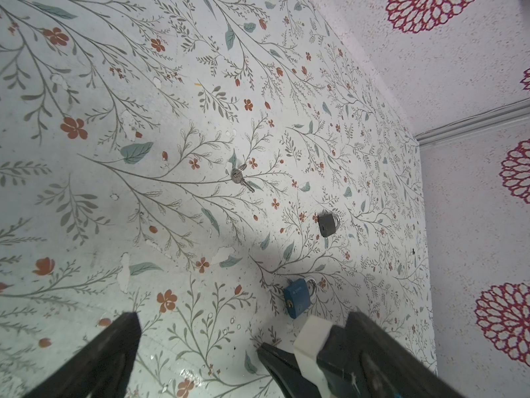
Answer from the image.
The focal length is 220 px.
(1) From the viewpoint of someone looking back toward the camera, is the small dark padlock located at (x=329, y=220) left of the silver key located at (x=236, y=174)?
Solution: yes
(2) Would it be wrong to deny that the silver key located at (x=236, y=174) is to the left of the small dark padlock located at (x=329, y=220), from the camera's perspective?
Solution: yes
(3) If paint floods the photo upward from the bottom, does the small dark padlock located at (x=329, y=220) stay clear of it longer than the blue padlock located at (x=298, y=297)?
Solution: yes
